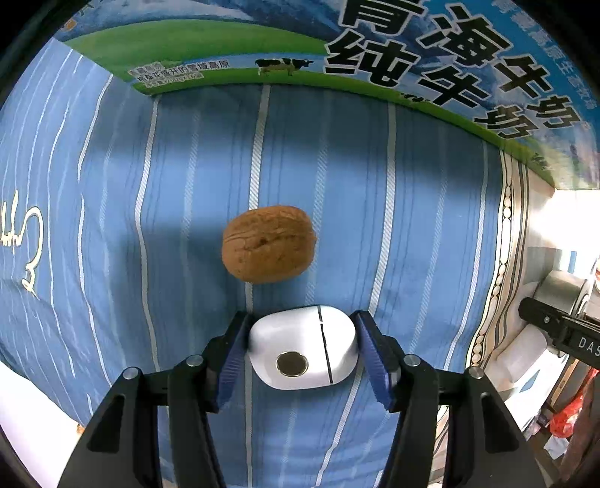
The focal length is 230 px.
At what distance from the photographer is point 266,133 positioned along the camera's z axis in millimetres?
101

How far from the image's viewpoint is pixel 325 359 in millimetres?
100

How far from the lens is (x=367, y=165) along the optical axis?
4.17 inches

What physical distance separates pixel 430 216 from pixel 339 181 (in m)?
0.056

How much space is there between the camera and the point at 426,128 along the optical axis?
102 millimetres

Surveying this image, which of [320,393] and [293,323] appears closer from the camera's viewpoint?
[293,323]

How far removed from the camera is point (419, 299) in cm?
12.2

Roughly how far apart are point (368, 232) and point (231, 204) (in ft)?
0.228

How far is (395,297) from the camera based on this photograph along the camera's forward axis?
121 millimetres

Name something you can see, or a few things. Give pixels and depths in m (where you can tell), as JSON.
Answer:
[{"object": "white earbud case", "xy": [302, 347], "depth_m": 0.101}, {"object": "brown walnut", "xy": [268, 244]}, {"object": "blue striped cloth", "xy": [188, 188], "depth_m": 0.104}]

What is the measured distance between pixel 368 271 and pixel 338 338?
0.124 feet

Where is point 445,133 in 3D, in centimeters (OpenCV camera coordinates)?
(8.5, -7.1, 10.3)

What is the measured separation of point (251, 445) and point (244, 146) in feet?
0.713

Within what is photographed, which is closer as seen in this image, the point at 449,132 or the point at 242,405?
the point at 449,132

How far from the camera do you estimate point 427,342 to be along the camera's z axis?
0.129m

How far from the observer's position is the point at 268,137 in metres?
0.101

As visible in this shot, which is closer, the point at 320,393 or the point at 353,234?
the point at 353,234

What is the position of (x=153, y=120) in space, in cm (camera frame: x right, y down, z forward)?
(-8.4, -7.6, 9.5)
